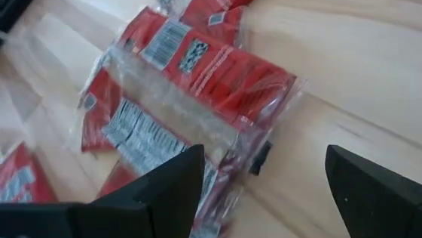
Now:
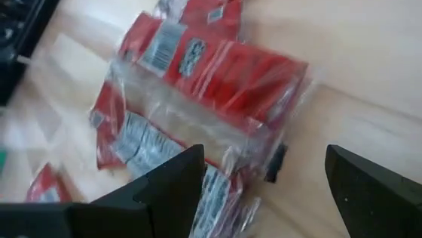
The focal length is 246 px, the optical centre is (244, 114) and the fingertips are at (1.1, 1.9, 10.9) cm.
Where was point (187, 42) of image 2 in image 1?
[190, 42]
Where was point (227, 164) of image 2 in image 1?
[216, 155]
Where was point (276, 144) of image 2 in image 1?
[262, 141]
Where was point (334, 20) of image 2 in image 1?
[322, 39]
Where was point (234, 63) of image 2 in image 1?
[232, 66]
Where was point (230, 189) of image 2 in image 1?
[216, 177]
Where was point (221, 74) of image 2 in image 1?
[219, 75]
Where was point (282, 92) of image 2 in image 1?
[273, 98]
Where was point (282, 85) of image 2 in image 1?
[273, 92]
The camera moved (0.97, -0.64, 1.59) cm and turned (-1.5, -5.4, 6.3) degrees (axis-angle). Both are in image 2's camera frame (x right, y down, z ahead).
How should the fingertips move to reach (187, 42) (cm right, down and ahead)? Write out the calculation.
In image 1: (190, 42)
Lens distortion: small
Without the rotation = (190, 42) rotated by (1.5, 5.4, -6.3) degrees = (206, 41)
Parallax in x = 206 - 187 = 19 px
Pixels from centre = 206 - 244 = -38 px
Depth = (focal length * move right - pixels from centre * move ahead) / parallax = (246 * 0.97 - (-38) * 1.59) / 19 = (238.62 - (-60.42)) / 19 = 299.04 / 19 = 15.7 cm
Right of the camera = (x - centre x) * depth / focal length = (187 - 244) * 15.7 / 246 = -3.6 cm
Down from the camera = (y - centre y) * depth / focal length = (42 - 114) * 15.7 / 246 = -4.6 cm
From the fingertips = (right, down, depth) - fingertips = (-3.6, -4.6, 15.7) - (1.1, 1.9, 10.9) = (-4.7, -6.5, 4.8) cm
Between the fingers? no
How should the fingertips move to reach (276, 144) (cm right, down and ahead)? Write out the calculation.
In image 1: (262, 141)
Lens distortion: small
Without the rotation = (262, 141) rotated by (1.5, 5.4, -6.3) degrees = (288, 131)
Parallax in y = 131 - 144 = -13 px
Pixels from centre = 131 - 114 = 17 px
Depth = (focal length * move down - pixels from centre * move ahead) / parallax = (246 * (-0.64) - 17 * 1.59) / (-13) = (-157.44 - 27.03) / (-13) = -184.47 / (-13) = 14.2 cm
Right of the camera = (x - centre x) * depth / focal length = (276 - 244) * 14.2 / 246 = 1.8 cm
Down from the camera = (y - centre y) * depth / focal length = (144 - 114) * 14.2 / 246 = 1.7 cm
From the fingertips = (right, down, depth) - fingertips = (1.8, 1.7, 14.2) - (1.1, 1.9, 10.9) = (0.7, -0.2, 3.3) cm
Between the fingers? no
